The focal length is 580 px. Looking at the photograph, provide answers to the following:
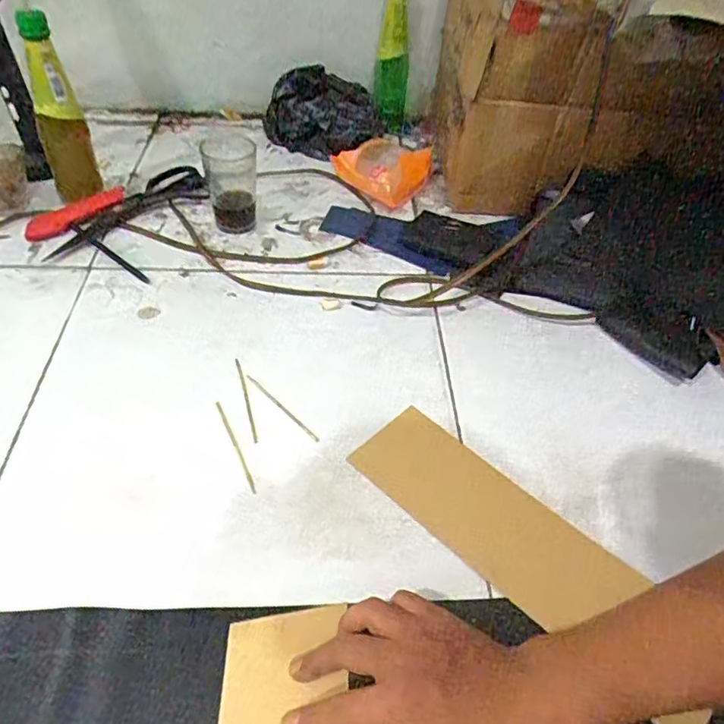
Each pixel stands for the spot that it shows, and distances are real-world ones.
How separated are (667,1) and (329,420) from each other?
41.9 cm

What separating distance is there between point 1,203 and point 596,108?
0.71 meters

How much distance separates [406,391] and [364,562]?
18.3cm

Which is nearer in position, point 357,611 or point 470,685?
point 470,685

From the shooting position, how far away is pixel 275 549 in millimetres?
462

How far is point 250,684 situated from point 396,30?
2.684 feet

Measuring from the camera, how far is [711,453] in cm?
55.1

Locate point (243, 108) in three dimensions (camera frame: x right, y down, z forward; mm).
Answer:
(-188, -403, 926)

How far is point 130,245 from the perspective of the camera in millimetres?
701

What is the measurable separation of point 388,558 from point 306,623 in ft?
0.25

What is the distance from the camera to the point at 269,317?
2.067 feet

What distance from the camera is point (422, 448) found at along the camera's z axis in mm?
536

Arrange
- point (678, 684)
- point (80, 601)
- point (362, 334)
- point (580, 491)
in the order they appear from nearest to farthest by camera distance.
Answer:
point (678, 684) < point (80, 601) < point (580, 491) < point (362, 334)

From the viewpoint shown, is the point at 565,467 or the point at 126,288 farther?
the point at 126,288

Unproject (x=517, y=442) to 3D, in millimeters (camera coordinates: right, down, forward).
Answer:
(148, 77, 556)

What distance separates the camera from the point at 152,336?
0.61 metres

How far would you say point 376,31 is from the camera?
0.84m

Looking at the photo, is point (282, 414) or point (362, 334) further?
point (362, 334)

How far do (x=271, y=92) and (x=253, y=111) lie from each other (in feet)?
0.21

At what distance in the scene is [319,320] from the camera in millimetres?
635

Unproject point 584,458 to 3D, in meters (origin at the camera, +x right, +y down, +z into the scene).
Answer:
(0.206, 0.089, 0.537)

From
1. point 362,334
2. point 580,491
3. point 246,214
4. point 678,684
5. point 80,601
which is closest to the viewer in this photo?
point 678,684

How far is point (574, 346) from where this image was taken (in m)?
0.65
